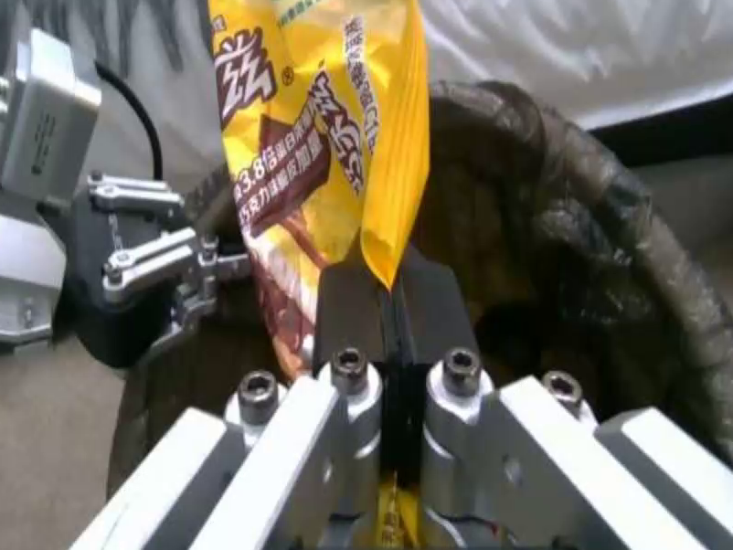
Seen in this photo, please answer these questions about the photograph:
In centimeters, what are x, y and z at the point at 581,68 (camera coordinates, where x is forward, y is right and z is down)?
(67.6, 31.9, -23.2)

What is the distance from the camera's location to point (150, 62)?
51.0 centimetres

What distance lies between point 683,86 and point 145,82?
0.783 meters

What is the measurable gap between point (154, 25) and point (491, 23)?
443 millimetres

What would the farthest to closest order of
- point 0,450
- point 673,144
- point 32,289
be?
point 673,144 → point 0,450 → point 32,289

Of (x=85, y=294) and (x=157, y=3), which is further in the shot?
(x=157, y=3)

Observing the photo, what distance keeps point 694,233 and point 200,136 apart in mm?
974

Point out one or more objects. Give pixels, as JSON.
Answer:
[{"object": "yellow wrapper", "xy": [315, 100]}]

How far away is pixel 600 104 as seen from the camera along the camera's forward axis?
0.707 metres

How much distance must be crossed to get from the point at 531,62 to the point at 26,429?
2.796ft

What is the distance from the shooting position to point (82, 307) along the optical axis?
0.226 meters

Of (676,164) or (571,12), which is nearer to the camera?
(571,12)

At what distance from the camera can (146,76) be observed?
0.517 m

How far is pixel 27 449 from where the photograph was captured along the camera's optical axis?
61.9cm

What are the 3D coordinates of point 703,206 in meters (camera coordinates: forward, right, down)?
(0.928, 0.672, -0.105)

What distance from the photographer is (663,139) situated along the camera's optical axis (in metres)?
0.839

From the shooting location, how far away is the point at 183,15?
0.497 metres

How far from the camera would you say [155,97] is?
1.743ft
